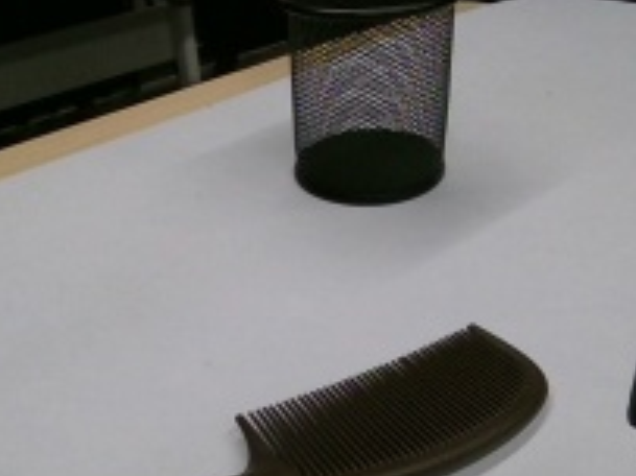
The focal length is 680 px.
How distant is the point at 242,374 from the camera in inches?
9.99

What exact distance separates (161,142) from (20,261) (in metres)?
0.14

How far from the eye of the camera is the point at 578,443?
0.22m

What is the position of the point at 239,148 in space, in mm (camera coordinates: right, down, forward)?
(-50, -55, 429)

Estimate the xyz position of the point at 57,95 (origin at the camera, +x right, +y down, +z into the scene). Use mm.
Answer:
(-816, -446, 2100)

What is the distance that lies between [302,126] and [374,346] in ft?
0.46

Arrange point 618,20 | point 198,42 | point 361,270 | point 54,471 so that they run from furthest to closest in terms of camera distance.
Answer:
point 198,42 > point 618,20 > point 361,270 > point 54,471

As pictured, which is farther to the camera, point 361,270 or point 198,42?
point 198,42

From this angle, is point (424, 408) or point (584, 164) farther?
point (584, 164)

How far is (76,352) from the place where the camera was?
266mm

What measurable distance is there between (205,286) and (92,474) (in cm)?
10.8

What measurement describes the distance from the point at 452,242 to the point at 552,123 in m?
0.16

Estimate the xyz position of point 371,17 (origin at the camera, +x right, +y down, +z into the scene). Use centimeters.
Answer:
(2.2, -9.6, 30.9)

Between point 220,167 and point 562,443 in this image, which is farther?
point 220,167

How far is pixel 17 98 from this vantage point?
1661mm

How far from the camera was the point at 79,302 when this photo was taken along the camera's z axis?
0.29m

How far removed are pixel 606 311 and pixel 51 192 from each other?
11.61 inches

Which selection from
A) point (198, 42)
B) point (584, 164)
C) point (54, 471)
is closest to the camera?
point (54, 471)

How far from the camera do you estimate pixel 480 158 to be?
40.3cm

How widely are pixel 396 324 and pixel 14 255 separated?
0.19 meters

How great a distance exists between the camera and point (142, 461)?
0.715 feet

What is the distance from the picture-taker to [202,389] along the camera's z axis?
0.25 m

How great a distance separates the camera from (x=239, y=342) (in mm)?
269
